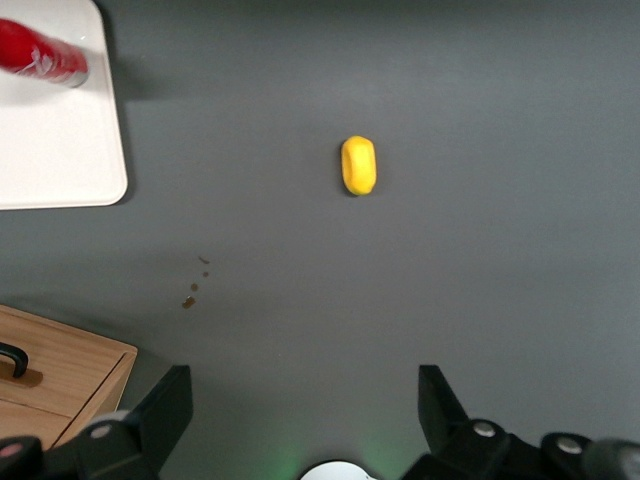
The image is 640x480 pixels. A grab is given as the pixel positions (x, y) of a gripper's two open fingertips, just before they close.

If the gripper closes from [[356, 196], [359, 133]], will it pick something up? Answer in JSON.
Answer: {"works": true}

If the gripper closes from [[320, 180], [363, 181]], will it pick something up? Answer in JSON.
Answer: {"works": false, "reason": "finger_hits_object"}

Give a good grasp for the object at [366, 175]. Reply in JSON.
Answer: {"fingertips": [[336, 167], [379, 163]]}

